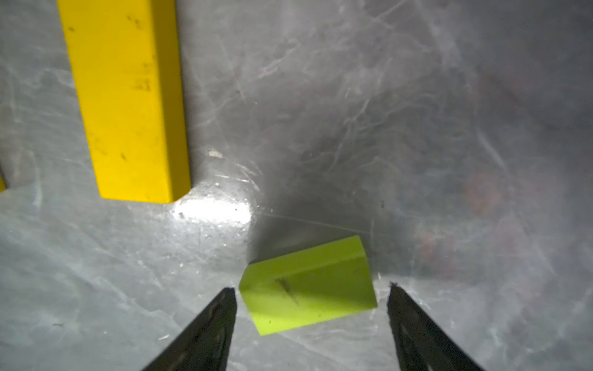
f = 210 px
Estimate the left/right move needed to align the gripper with the yellow block at (120, 35). Round it.
left by 0.06 metres
In the approach direction, what's the distance between the fingertips and the yellow block at (120, 35)? Round it.
around 0.02 metres
What depth would a depth sensor at the camera report for the green block at (309, 286)? Round it.
around 0.09 metres
wrist view, fingers at the yellow block at (120, 35), up or down?
up
